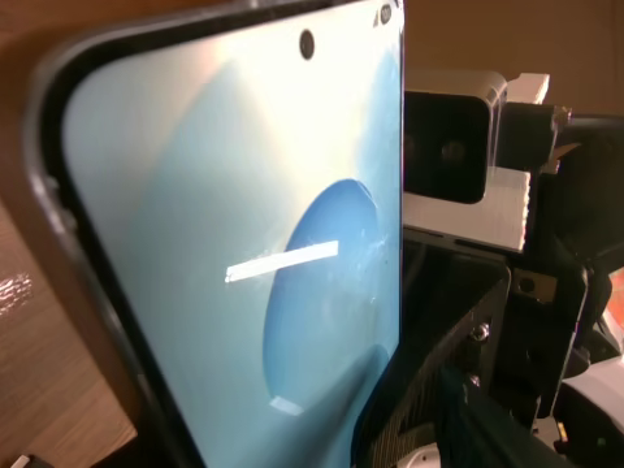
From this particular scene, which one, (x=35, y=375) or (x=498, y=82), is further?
(x=35, y=375)

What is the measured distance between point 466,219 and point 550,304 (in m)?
0.05

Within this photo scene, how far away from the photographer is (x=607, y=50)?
76.5 centimetres

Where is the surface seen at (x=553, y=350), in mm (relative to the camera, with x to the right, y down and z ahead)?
(94, 45, 156)

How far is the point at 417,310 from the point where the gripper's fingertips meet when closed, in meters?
0.04

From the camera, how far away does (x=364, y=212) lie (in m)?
0.09

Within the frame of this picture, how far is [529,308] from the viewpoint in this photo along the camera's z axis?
0.521 feet

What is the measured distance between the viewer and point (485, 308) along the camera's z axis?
0.422 feet

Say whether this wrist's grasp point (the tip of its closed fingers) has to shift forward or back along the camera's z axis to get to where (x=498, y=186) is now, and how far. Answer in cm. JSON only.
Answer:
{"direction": "forward", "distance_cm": 4.5}

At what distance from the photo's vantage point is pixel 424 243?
0.483ft

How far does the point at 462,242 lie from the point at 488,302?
0.03 metres

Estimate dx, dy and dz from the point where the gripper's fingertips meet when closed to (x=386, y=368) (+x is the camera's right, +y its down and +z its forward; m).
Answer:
(0.013, 0.002, 0.016)

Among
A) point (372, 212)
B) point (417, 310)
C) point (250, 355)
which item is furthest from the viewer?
point (417, 310)

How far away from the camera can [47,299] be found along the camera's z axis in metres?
0.27

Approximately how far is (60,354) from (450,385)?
27.4 centimetres

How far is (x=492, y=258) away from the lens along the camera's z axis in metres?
0.14

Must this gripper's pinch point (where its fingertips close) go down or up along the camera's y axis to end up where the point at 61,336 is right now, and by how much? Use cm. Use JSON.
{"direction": "down", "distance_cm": 3.1}

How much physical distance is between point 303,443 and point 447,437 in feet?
0.10

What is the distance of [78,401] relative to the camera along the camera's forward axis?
0.28 m

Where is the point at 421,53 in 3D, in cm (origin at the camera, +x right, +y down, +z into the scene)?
(22.0, -36.1, 82.7)

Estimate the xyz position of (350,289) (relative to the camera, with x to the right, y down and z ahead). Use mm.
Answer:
(8, 12, 90)

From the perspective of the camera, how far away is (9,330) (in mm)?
250

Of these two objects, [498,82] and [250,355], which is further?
[498,82]

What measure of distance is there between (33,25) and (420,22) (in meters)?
0.71

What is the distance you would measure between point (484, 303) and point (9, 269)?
10.25 inches

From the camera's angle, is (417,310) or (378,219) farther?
(417,310)

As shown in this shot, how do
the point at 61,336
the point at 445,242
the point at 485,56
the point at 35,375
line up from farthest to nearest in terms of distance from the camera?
the point at 485,56, the point at 61,336, the point at 35,375, the point at 445,242
